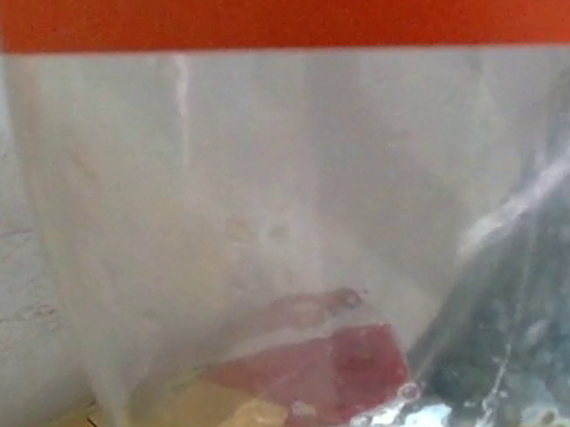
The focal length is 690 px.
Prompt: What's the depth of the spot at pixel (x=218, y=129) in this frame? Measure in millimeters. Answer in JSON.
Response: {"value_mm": 53}

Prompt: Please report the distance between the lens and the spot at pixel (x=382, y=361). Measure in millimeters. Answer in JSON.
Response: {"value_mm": 56}

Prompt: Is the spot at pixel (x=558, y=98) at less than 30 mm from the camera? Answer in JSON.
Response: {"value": false}

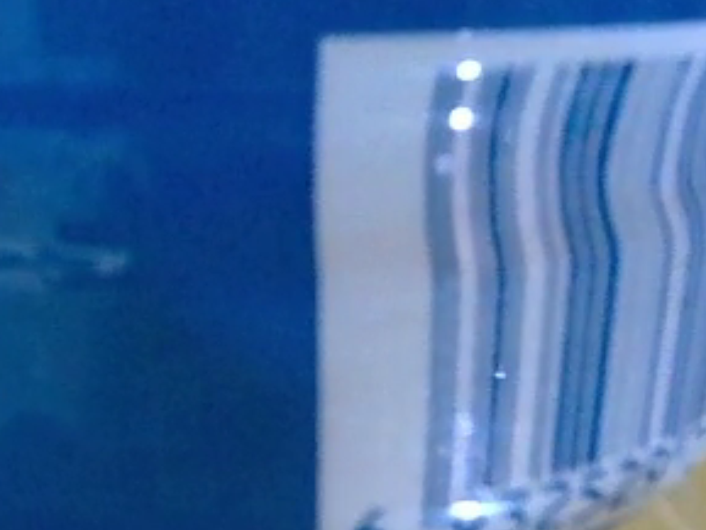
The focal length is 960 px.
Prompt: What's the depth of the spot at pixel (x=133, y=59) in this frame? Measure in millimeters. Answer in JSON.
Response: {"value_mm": 59}

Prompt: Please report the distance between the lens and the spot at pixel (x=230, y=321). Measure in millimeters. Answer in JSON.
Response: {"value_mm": 60}

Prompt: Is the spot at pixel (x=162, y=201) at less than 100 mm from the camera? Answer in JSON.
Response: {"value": true}

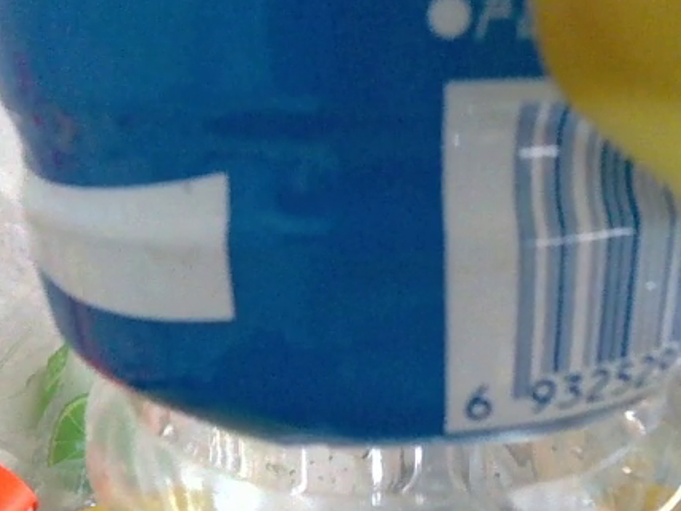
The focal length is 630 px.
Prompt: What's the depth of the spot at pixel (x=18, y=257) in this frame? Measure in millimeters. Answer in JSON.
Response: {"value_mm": 409}

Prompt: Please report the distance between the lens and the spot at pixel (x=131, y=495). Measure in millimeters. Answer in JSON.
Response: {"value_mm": 76}

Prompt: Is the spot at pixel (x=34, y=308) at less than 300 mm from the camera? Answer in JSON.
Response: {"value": false}

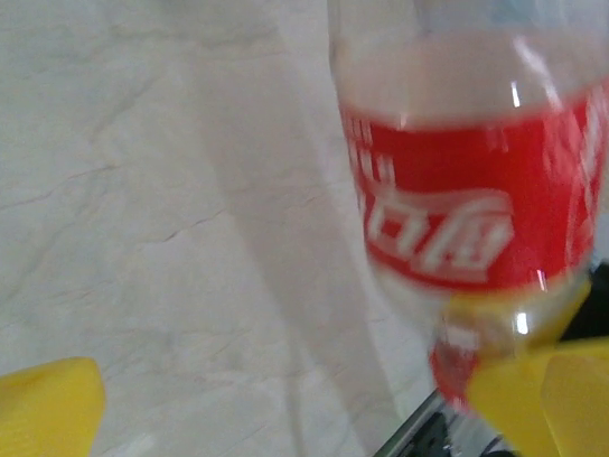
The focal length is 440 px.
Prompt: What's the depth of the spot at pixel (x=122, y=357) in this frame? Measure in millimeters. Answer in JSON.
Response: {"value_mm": 243}

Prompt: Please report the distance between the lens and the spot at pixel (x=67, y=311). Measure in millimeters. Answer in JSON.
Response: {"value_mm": 224}

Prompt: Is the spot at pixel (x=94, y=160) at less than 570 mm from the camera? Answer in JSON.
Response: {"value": true}

